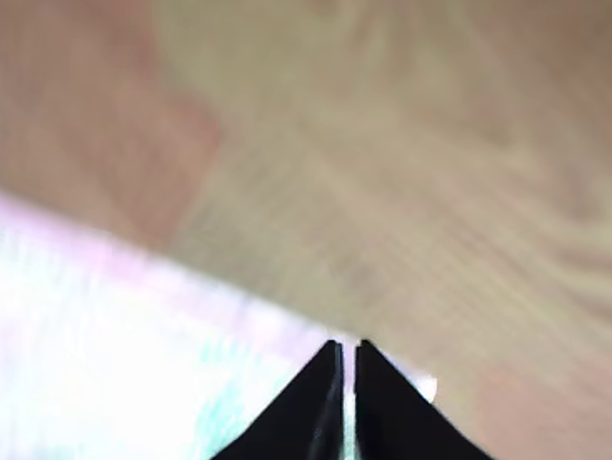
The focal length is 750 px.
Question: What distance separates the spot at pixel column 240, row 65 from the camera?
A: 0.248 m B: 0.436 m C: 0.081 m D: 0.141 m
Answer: A

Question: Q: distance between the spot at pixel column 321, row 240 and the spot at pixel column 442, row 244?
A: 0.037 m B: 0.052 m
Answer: A

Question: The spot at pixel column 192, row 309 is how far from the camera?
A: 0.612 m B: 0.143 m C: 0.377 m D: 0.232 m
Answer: D

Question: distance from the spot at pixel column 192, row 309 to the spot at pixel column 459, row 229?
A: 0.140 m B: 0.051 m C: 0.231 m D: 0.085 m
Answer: D

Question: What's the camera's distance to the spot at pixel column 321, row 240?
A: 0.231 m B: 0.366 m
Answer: A

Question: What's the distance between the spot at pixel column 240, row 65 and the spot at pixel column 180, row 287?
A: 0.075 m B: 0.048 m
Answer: A

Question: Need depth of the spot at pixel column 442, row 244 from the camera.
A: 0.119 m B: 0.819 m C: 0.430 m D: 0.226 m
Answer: D

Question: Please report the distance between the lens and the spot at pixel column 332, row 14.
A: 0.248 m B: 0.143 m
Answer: A

